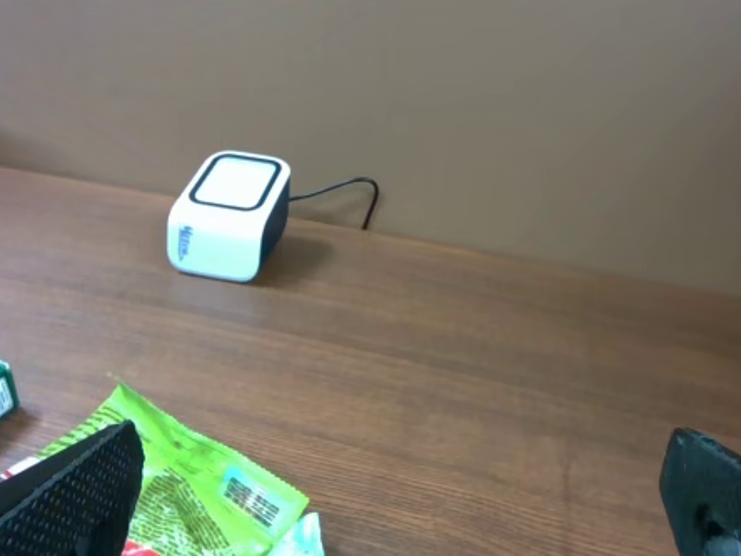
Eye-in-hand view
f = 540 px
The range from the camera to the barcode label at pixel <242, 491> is 27 centimetres.
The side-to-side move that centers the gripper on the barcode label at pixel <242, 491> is 8 centimetres to the left.
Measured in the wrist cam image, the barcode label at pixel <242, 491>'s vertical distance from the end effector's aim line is 15 centimetres down.
